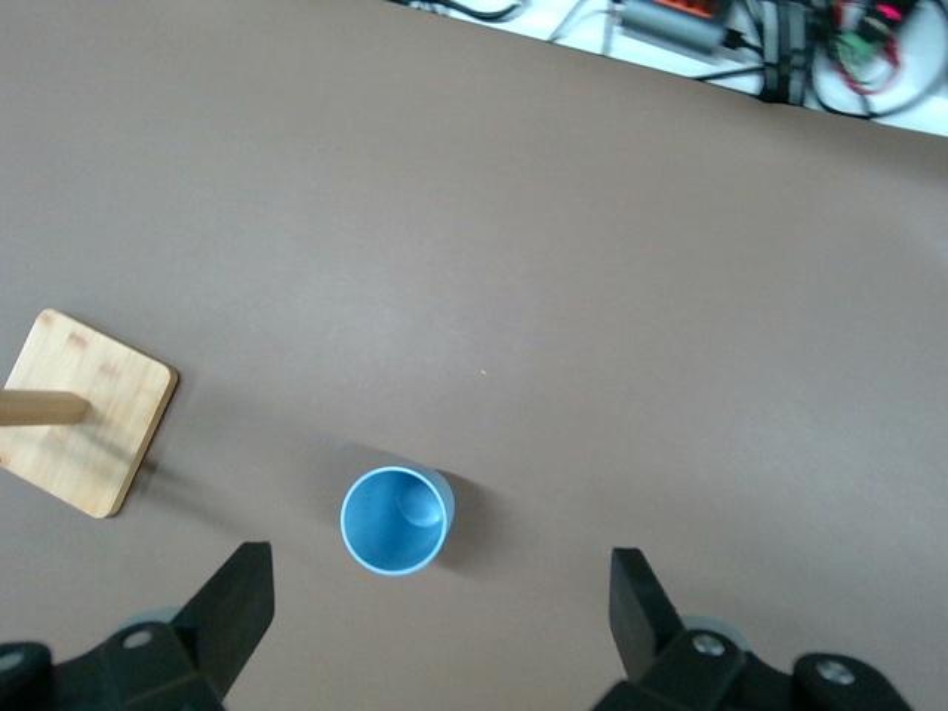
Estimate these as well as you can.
### Tell me the sideways offset of the blue cup located at x=394, y=520 relative to the end effector.
0.064 metres left.

### Guess how far the blue cup located at x=394, y=520 is from the lens.
About 0.502 metres.

